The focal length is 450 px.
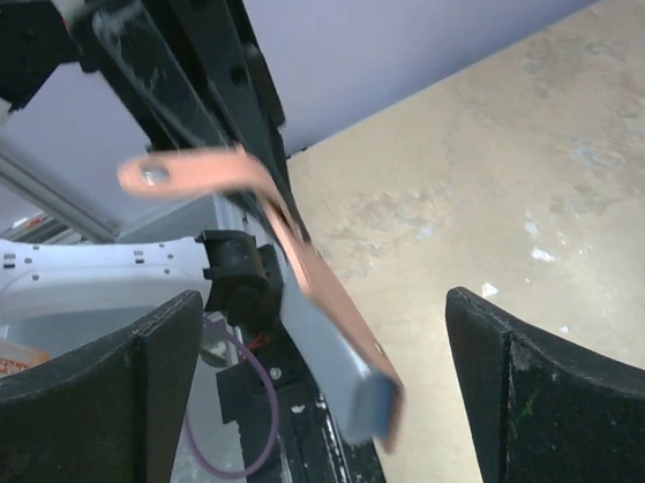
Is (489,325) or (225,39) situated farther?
(225,39)

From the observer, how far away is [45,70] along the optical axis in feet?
0.829

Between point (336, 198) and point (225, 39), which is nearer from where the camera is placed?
point (225, 39)

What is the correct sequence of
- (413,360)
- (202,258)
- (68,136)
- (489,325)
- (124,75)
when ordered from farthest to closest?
1. (68,136)
2. (413,360)
3. (202,258)
4. (124,75)
5. (489,325)

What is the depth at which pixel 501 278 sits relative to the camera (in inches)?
19.89

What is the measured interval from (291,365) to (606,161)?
1.455 ft

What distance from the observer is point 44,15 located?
0.231 m

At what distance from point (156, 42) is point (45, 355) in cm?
64.7

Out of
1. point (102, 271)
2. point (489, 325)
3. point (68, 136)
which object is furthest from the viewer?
point (68, 136)

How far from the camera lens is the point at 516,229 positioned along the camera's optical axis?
527mm

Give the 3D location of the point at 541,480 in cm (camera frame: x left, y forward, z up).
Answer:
(-4.1, 8.3, -4.5)

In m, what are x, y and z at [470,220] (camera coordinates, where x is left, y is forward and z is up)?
(-0.182, 0.556, 0.025)

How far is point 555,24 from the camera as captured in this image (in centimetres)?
66.0

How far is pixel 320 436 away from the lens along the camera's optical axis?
493mm

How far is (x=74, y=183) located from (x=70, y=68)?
20.2 centimetres

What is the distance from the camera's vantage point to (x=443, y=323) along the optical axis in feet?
1.659

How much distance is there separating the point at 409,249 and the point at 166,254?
11.36 inches

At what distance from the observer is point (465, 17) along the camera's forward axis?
660mm

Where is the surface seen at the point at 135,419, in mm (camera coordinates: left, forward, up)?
(40, 96, -38)

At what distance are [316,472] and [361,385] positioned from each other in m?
0.326

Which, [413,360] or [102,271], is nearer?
[102,271]

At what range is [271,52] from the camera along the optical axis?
630 millimetres

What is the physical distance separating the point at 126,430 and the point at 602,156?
1.946ft
